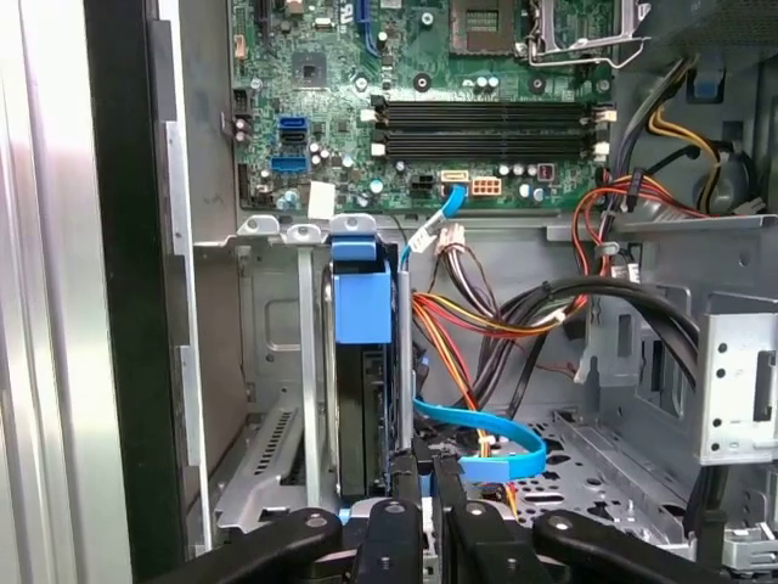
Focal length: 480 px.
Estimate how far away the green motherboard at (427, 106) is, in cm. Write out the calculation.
Real size ≈ 22.7 cm
Edges: (234, 106), (595, 106)
Size in pixels = 595 - 234 = 361 px
Distance = focal length · real size / size in pixels = 480 · 22.7 / 361 = 30.2 cm
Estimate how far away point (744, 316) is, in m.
0.182
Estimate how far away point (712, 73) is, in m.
0.323
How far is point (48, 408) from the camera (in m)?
0.337
